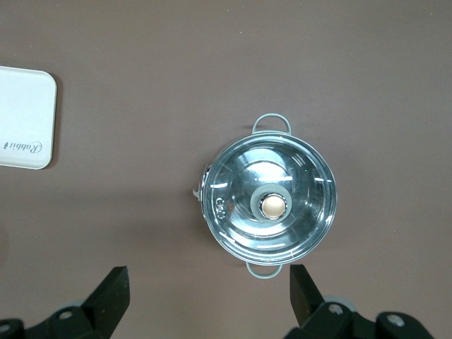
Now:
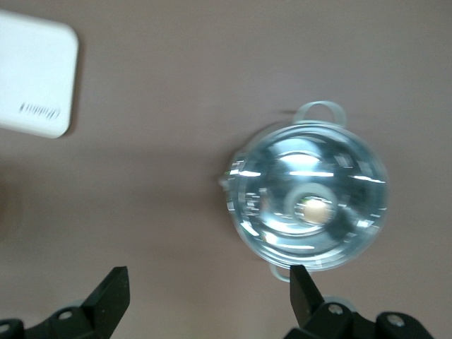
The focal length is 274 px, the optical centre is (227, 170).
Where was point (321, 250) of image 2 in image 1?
[289, 245]
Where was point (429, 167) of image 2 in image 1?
[376, 163]
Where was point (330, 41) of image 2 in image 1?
[277, 64]
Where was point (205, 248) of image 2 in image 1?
[187, 259]
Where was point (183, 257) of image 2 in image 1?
[167, 270]
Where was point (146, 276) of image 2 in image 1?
[133, 293]
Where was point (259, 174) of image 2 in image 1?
[227, 182]
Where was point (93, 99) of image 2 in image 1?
[73, 132]
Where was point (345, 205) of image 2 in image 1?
[306, 202]
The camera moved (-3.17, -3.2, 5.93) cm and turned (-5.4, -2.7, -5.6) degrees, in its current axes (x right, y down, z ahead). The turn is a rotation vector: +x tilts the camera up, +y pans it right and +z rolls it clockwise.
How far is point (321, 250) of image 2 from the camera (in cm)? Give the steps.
Match in image 1: (289, 245)
Lens distortion: small
Without the rotation = (289, 245) rotated by (5.4, 2.7, 5.6) degrees = (295, 225)
Parallax in x = 295 - 321 = -26 px
Pixels from centre = 295 - 227 = 68 px
Depth = (focal length · move right - pixels from centre · move ahead) / parallax = (274 · (-3.17) - 68 · 5.93) / (-26) = (-868.58 - 403.24) / (-26) = -1271.82 / (-26) = 48.9 cm
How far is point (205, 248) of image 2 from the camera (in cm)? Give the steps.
Match in image 1: (187, 259)
Lens distortion: small
Without the rotation = (187, 259) rotated by (5.4, 2.7, 5.6) degrees = (194, 227)
Parallax in y = 227 - 248 = -21 px
Pixels from centre = 227 - 170 = 57 px
Depth = (focal length · move down - pixels from centre · move ahead) / parallax = (274 · (-3.2) - 57 · 5.93) / (-21) = (-876.8 - 338.01) / (-21) = -1214.81 / (-21) = 57.8 cm
